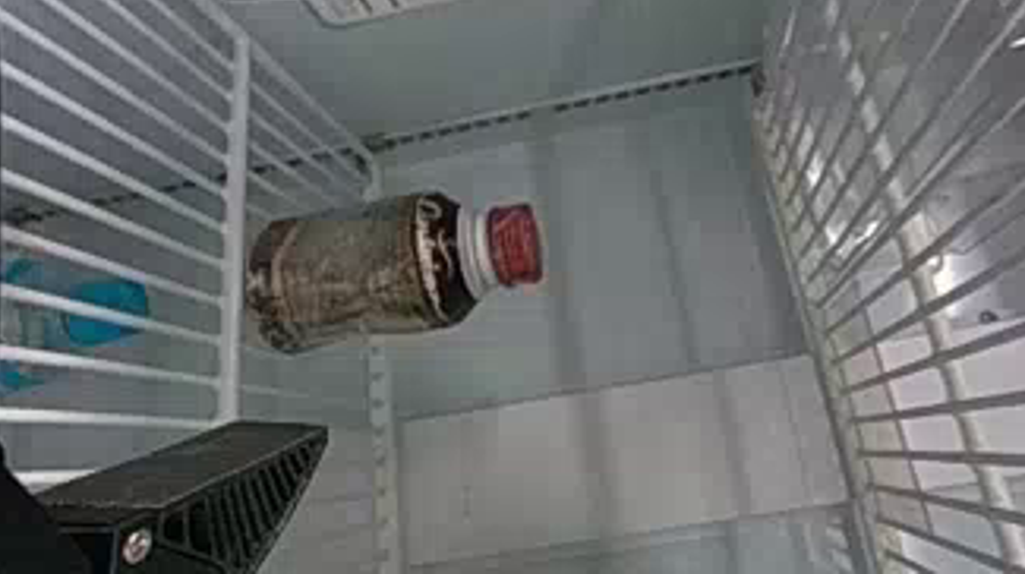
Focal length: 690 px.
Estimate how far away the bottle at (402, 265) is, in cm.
30.1
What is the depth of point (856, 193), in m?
0.32
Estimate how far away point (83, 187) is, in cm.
47.1
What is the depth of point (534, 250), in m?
0.31
